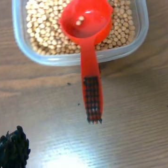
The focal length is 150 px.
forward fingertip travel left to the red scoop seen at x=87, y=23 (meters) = 0.152
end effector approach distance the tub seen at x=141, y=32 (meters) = 0.118
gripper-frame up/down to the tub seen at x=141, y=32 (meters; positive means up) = +0.051
